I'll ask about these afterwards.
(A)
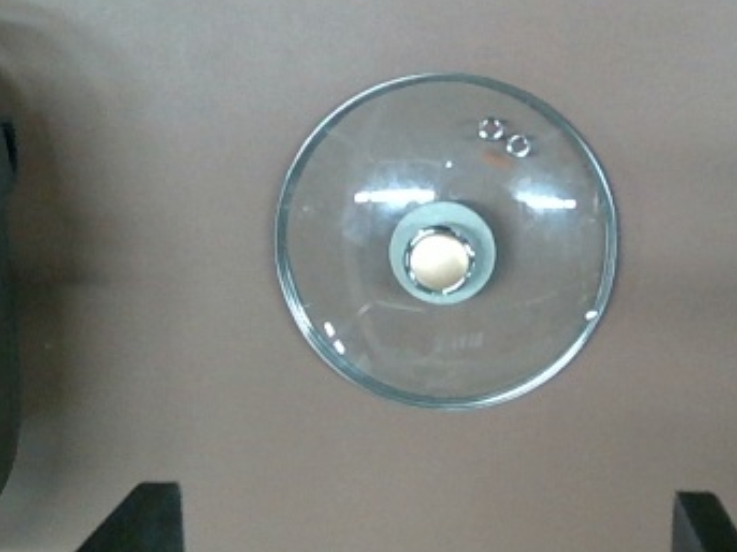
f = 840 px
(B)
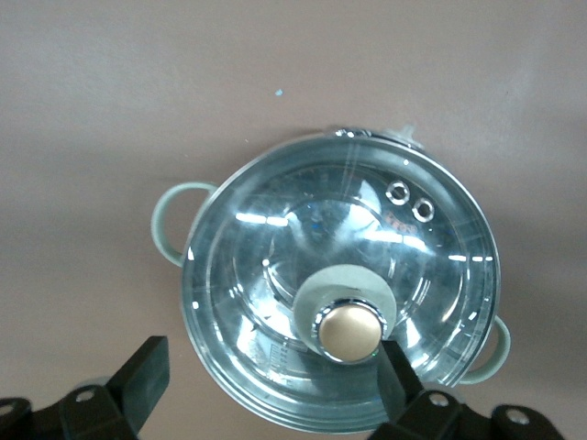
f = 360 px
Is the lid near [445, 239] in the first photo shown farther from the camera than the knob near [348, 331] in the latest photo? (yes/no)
yes
